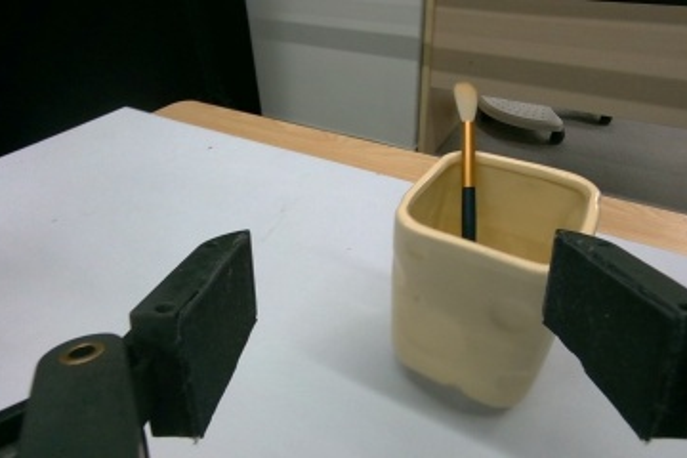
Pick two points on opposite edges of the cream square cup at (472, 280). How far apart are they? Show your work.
Actual span ≈ 12.9 cm
Edges: (433, 381), (519, 160)
Span in pixels = √((519 − 433)² + (381 − 160)²) = 237 px
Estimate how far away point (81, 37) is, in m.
1.120
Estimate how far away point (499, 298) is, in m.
0.172
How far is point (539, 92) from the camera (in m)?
1.296
